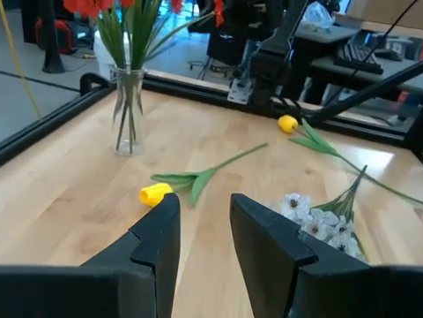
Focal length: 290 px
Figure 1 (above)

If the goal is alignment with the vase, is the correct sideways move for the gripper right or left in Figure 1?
left
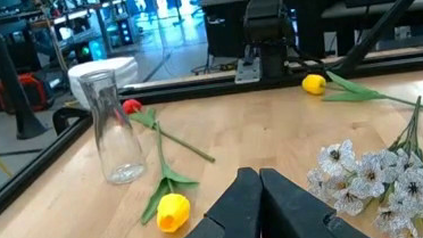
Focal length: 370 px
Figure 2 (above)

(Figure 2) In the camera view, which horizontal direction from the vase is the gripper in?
right
